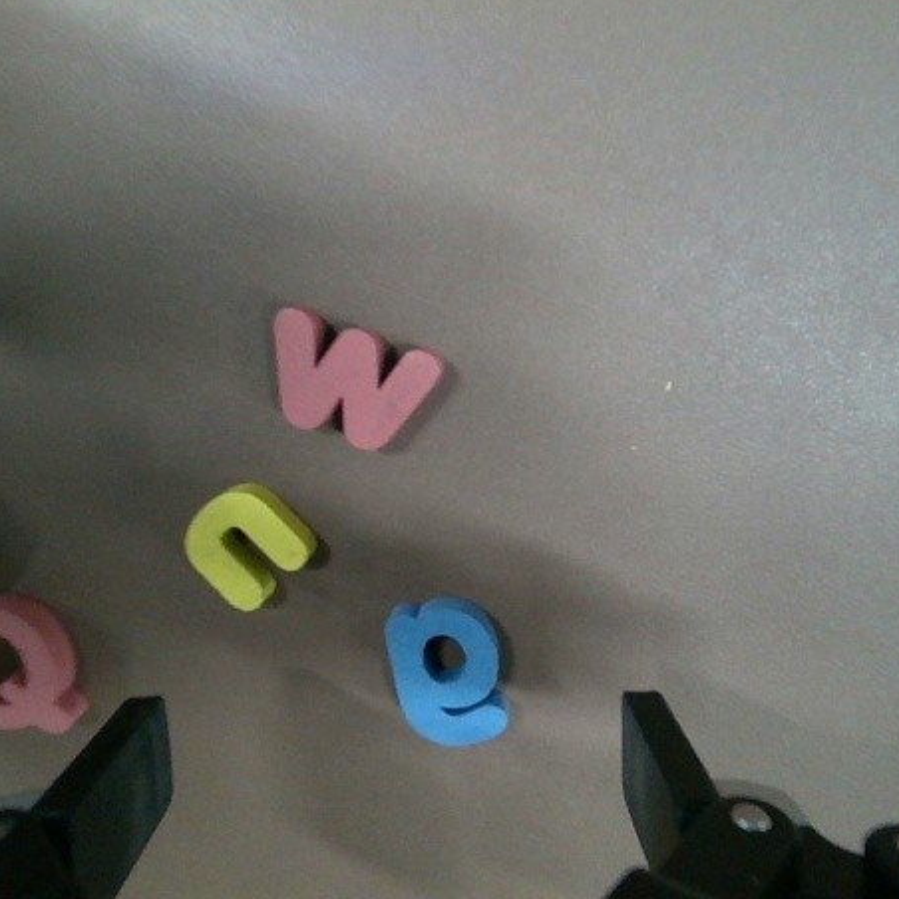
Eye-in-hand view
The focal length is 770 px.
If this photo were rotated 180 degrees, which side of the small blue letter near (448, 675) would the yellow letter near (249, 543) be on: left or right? right
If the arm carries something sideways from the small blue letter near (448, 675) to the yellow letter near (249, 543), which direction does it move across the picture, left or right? left
